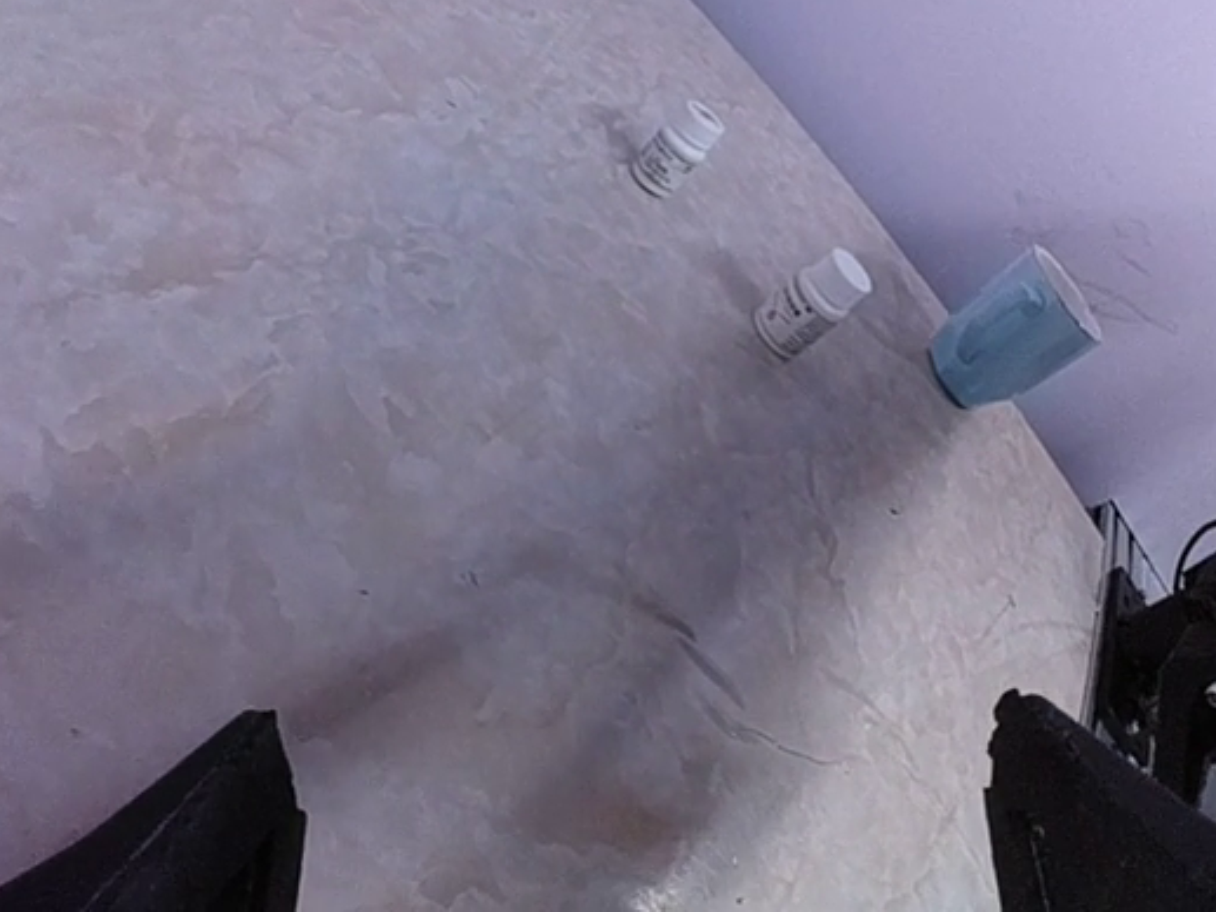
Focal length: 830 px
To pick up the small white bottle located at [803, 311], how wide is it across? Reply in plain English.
3 cm
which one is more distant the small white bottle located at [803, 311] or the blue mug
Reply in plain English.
It would be the blue mug.
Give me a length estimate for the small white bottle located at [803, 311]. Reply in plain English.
That's around 6 cm.
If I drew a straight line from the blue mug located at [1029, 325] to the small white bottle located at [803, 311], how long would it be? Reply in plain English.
Close to 20 cm.
